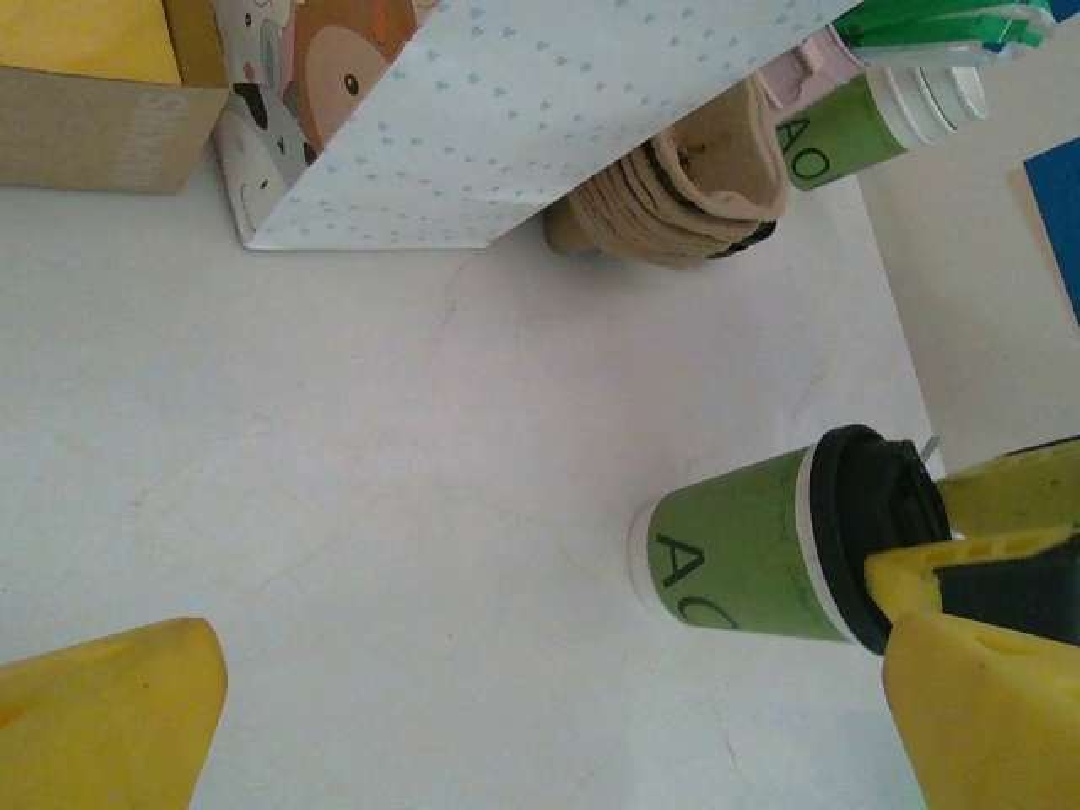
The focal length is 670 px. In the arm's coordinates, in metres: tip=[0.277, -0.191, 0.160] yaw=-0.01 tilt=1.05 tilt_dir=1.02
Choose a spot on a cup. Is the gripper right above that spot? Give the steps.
Cup: at (760, 549)
Spot straight below the gripper: (223, 664)
Error right in the picture ≈ 0.171 m
Error up in the picture ≈ 0.042 m
Picture right, in the arm's axes = (cos(yaw), sin(yaw)) = (cos(-0.01), sin(-0.01)) = (1.000, -0.010)
Picture up, in the arm's axes = (-sin(yaw), cos(yaw)) = (0.010, 1.000)
Move = error right * picture right + error up * picture up = 0.171 * (1.000, -0.010) + 0.042 * (0.010, 1.000) = (0.171, 0.040) m
Target = tip + move = (0.277, -0.191) + (0.171, 0.040) = (0.448, -0.151) m
Distance to move = sqrt(0.171^2 + 0.040^2) = 0.176 m
Lined up (within 0.02 m)? 0.176 >= 0.02, so no
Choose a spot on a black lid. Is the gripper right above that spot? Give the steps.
Black lid: at (874, 502)
Spot straight below the gripper: (223, 664)
Error right in the picture ≈ 0.174 m
Error up in the picture ≈ 0.052 m
Picture right, in the arm's axes = (cos(yaw), sin(yaw)) = (cos(-0.01), sin(-0.01)) = (1.000, -0.010)
Picture up, in the arm's axes = (-sin(yaw), cos(yaw)) = (0.010, 1.000)
Move = error right * picture right + error up * picture up = 0.174 * (1.000, -0.010) + 0.052 * (0.010, 1.000) = (0.175, 0.050) m
Target = tip + move = (0.277, -0.191) + (0.175, 0.050) = (0.452, -0.141) m
Distance to move = sqrt(0.175^2 + 0.050^2) = 0.182 m
Lined up (within 0.02 m)? 0.182 >= 0.02, so no
